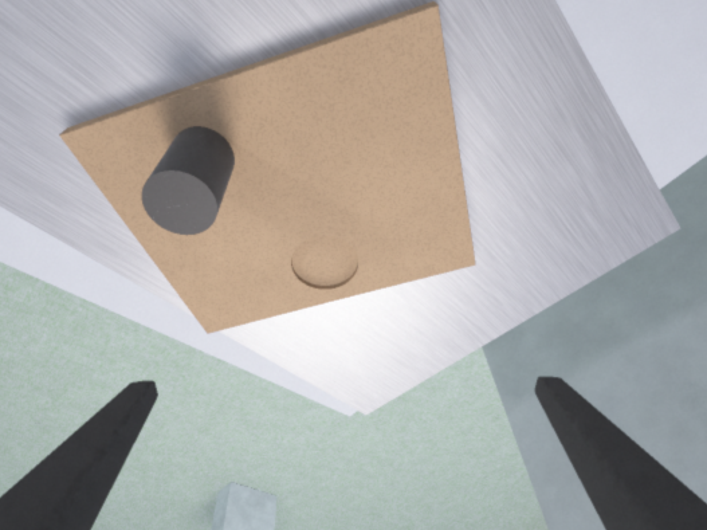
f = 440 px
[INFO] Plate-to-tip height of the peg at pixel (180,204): 5.2 centimeters
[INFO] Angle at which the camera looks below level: 53 deg
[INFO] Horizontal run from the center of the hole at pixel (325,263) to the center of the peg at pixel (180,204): 9.8 centimeters
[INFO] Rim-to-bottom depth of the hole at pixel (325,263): 0.4 centimeters
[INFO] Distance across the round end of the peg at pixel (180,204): 3.3 centimeters
